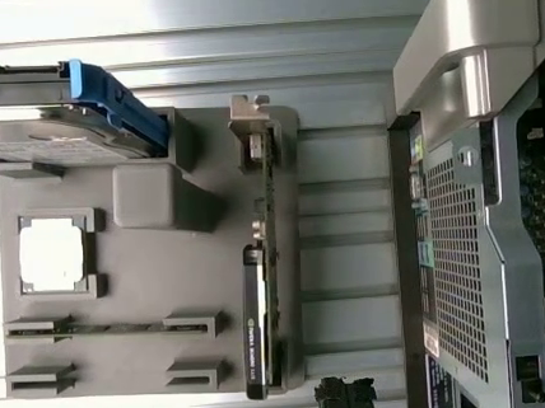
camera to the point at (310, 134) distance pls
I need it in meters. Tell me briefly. About 0.376 m from the camera.
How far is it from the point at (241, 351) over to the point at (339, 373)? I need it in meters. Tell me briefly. About 0.074 m.
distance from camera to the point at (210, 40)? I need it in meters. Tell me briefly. 0.387 m, roughly.
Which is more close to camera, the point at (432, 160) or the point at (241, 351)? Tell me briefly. Going with the point at (432, 160).
